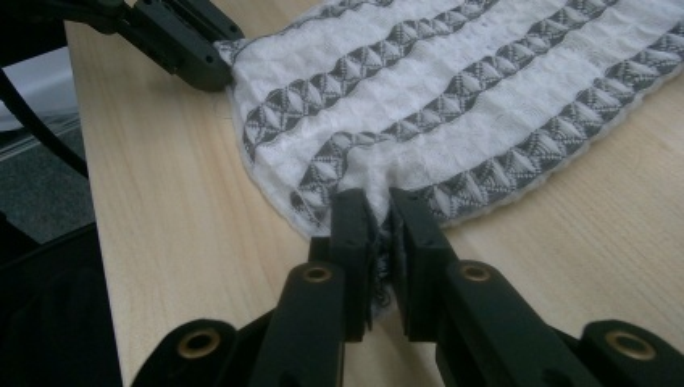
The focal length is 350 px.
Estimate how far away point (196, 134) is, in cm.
14.4
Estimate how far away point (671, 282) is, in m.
0.098
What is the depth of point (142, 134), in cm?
14.7
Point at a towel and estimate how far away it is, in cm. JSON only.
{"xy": [450, 89], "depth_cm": 12.1}
